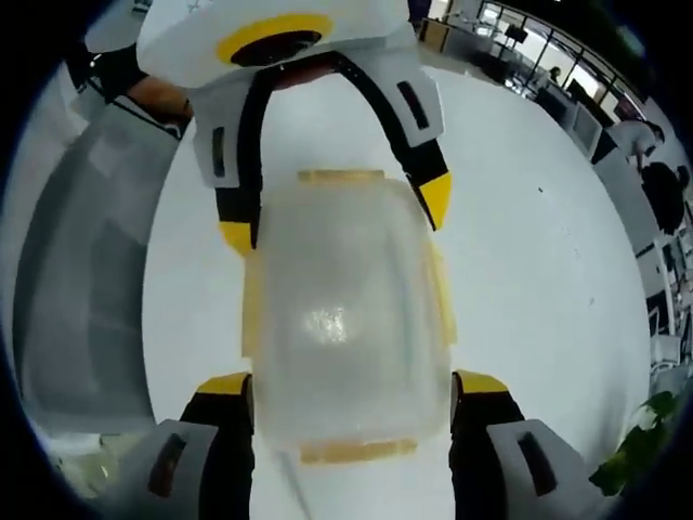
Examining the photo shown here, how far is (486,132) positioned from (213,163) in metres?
0.447

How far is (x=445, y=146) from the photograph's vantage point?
283 mm

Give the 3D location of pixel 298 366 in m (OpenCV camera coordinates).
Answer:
(-0.037, 0.073, 0.151)

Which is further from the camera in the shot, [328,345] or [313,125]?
[313,125]

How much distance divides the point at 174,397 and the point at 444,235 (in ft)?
1.072

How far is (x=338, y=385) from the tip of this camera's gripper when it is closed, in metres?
0.042

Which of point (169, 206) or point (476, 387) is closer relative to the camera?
point (476, 387)

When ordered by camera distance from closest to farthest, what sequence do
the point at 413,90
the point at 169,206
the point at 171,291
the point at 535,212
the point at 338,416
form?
the point at 413,90
the point at 338,416
the point at 171,291
the point at 169,206
the point at 535,212

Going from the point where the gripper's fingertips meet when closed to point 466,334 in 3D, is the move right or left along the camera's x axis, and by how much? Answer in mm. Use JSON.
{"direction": "right", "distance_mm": 97}

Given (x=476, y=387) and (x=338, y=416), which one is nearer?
(x=476, y=387)

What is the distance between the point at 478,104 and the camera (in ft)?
1.232

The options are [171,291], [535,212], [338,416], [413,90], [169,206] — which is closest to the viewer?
[413,90]

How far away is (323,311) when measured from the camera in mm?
165

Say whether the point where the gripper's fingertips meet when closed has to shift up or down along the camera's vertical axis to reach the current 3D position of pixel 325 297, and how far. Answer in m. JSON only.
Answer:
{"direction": "up", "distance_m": 0.032}

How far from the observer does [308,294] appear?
16.8 centimetres

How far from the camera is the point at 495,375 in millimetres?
175

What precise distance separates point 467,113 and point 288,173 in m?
0.383

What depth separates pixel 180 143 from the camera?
10.51 inches

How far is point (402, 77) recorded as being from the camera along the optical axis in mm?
69

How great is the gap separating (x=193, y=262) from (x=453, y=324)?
0.263 metres

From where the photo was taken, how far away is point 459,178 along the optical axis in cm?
26.0

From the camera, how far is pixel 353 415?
0.142 metres

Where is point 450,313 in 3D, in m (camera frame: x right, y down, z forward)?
(0.093, 0.044, 0.194)

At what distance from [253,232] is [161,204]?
217mm

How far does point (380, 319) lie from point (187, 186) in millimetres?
283

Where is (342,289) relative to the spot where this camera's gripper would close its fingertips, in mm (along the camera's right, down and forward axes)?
(-17, -38, 42)

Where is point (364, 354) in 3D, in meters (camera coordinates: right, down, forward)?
(0.010, 0.064, 0.156)
